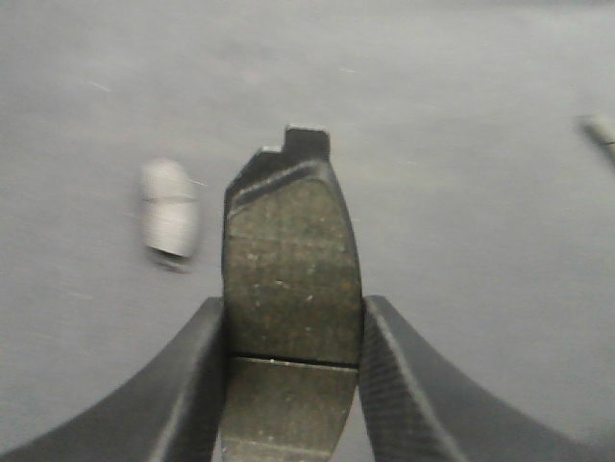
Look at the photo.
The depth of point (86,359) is 32.3 cm.
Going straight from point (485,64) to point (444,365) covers 63.5 cm.
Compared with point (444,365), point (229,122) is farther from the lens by 39.2 cm.
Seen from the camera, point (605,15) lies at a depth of 79.6 cm.
